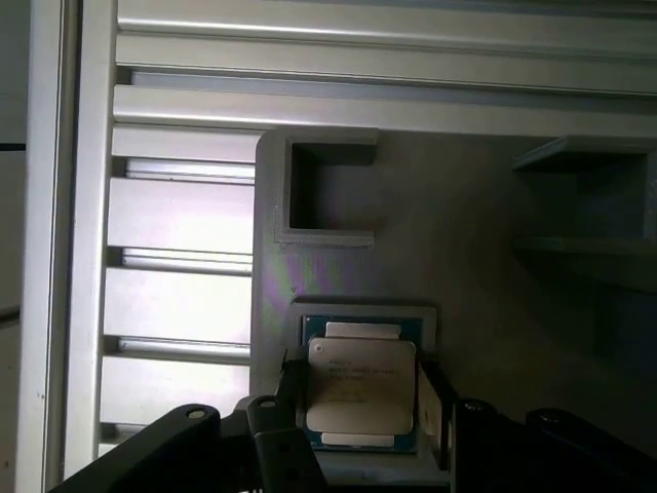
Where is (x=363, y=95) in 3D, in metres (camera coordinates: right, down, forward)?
(0.015, -0.068, 0.176)

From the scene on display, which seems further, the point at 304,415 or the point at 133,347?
the point at 133,347

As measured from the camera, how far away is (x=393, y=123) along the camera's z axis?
17.4cm

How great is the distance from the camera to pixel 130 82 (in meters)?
0.18

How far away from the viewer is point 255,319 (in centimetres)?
17.1

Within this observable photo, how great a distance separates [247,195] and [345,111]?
0.06 m

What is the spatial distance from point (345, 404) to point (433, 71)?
0.470 ft

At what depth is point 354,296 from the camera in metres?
0.17

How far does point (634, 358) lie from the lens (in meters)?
0.15

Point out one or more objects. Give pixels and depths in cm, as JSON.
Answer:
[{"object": "cpu", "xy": [362, 386], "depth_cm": 15.7}]

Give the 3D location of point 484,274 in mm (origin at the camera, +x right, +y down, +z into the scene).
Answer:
(65, 10, 170)

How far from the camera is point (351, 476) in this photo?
0.16 m

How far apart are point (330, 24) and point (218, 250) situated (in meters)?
0.11

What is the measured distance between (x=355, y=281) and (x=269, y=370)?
52mm

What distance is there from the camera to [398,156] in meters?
0.17

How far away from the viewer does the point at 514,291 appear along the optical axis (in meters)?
0.17

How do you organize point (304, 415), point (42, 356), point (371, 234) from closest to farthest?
point (371, 234) → point (304, 415) → point (42, 356)
